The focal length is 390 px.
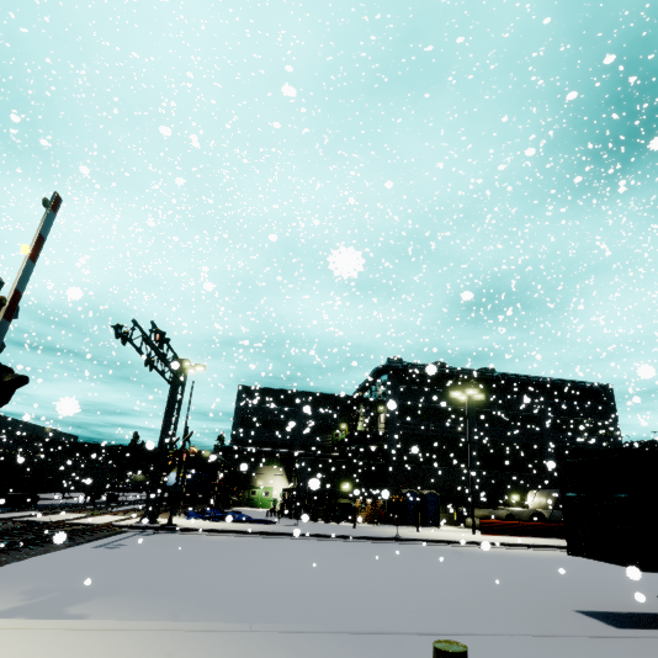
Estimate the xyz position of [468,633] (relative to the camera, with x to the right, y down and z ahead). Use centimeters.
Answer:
(227, 498, 593)

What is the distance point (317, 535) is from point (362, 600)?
1242cm

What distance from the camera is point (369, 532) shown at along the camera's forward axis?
73.2ft

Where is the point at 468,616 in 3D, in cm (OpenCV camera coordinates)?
(298, 619, 784)

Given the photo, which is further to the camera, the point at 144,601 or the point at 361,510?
the point at 361,510

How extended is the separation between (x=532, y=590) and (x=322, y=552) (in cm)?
811

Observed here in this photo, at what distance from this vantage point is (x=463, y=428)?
123 ft

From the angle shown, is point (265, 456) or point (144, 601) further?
point (265, 456)

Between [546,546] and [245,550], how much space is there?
56.8ft

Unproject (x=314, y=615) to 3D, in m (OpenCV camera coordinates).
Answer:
(-0.27, 5.77, 7.43)

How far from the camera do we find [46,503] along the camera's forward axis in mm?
38907

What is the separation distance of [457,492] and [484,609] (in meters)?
29.2

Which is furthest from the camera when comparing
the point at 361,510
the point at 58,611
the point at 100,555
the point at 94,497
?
the point at 94,497

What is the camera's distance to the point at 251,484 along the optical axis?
47.7 metres

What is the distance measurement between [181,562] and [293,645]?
8.47 m

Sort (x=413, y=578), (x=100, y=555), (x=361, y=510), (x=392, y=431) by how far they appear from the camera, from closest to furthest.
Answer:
(x=413, y=578) → (x=100, y=555) → (x=361, y=510) → (x=392, y=431)

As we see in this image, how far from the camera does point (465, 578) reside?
39.0 feet

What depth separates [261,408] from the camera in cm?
5163

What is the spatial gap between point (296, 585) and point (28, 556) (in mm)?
8318

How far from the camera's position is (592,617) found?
8216 mm

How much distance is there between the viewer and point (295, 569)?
1180 centimetres

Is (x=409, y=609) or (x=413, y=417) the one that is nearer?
(x=409, y=609)

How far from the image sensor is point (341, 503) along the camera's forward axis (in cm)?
3215
